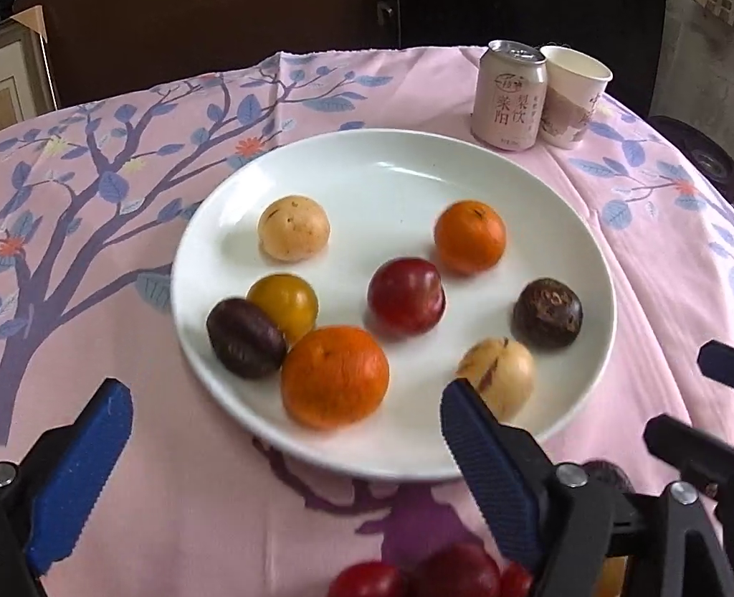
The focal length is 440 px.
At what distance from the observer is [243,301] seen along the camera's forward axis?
194mm

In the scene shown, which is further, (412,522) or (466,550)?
(412,522)

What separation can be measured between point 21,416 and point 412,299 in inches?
9.06

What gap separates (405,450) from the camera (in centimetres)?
19.4

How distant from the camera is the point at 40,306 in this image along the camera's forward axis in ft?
0.791

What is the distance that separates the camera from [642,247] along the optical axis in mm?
303

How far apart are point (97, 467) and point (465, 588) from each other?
0.444 ft

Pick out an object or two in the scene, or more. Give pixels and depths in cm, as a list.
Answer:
- pink tree-print cloth [62,242]: 27.8 cm
- drink can [509,96]: 33.8 cm
- red plum [406,294]: 21.5 cm
- paper cup [573,104]: 34.6 cm
- white plate [384,170]: 32.4 cm

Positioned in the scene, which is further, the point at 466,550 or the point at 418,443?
the point at 418,443

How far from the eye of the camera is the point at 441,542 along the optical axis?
0.178 metres

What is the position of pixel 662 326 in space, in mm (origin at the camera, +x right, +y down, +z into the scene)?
(208, 23, 257)

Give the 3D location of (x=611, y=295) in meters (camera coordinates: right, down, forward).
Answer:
(0.142, 0.000, 0.227)

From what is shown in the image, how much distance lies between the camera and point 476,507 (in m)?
0.188

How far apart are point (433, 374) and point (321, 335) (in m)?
0.071

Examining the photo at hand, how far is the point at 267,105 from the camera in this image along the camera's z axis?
40.2cm

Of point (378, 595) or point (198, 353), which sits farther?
point (198, 353)

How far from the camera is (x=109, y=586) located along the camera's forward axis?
0.147 meters

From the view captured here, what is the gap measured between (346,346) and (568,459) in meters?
0.134
